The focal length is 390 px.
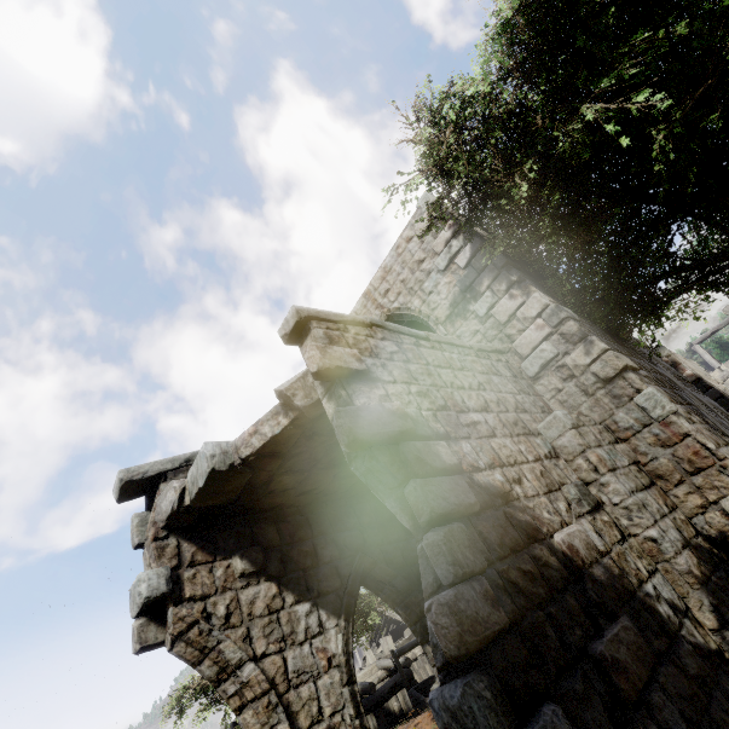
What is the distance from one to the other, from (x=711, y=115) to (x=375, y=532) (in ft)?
26.5

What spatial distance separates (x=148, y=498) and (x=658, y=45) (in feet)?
29.7

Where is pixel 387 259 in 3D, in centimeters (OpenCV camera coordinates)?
(64, -295, 1076)

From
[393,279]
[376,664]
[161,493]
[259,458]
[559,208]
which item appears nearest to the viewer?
[259,458]

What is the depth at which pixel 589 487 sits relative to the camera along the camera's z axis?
17.4 feet

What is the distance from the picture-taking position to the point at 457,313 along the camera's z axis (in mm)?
8812

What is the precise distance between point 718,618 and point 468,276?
660 cm

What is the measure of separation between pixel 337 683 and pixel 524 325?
6483 millimetres

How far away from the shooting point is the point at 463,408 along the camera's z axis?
5097mm

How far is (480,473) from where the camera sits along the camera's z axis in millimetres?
4188

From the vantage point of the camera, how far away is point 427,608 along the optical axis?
2678 millimetres

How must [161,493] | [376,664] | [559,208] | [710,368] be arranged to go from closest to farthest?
[161,493]
[559,208]
[376,664]
[710,368]

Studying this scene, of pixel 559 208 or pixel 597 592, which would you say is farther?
pixel 559 208

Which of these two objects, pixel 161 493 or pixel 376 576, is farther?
pixel 376 576

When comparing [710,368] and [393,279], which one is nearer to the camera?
[393,279]

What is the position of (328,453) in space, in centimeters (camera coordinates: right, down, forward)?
(-52, 128, 556)

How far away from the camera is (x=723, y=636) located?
165 inches

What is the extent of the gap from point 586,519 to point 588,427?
1.78 meters

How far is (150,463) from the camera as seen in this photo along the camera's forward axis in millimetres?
5652

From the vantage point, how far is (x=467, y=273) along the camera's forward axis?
8.64m

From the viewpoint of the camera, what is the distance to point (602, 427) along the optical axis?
6.26 metres

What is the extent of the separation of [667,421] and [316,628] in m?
5.86

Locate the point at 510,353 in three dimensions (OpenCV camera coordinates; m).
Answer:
(2.93, -0.23, 7.75)
